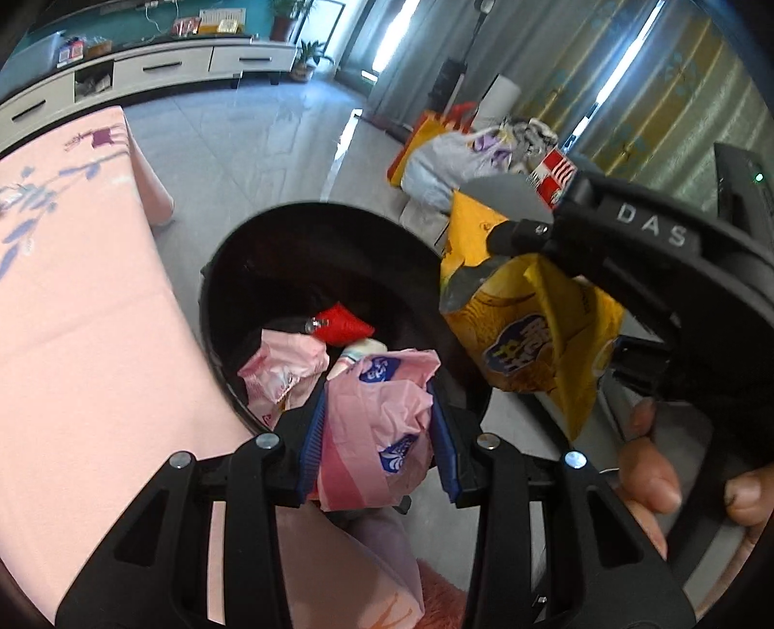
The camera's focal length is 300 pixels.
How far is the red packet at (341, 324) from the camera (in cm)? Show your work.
Real size ≈ 4.6 cm
Edge pixels: (327, 345), (351, 312)
Size in the image = √((351 − 327)² + (345 − 312)²) = 41 px
Depth = focal length × real size ÷ size in the image = 300 × 4.6 ÷ 41 = 33.7 cm
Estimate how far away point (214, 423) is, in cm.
13.1
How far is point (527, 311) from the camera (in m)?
0.104
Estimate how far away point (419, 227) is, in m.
0.985
